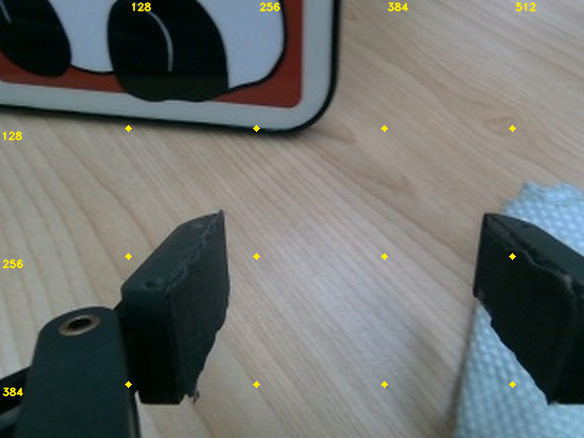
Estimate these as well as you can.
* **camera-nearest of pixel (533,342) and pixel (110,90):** Pixel (533,342)
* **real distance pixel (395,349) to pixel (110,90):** 16 cm
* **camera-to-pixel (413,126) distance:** 18 cm
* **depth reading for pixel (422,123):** 18 cm
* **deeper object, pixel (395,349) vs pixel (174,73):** Pixel (174,73)
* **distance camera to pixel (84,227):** 17 cm
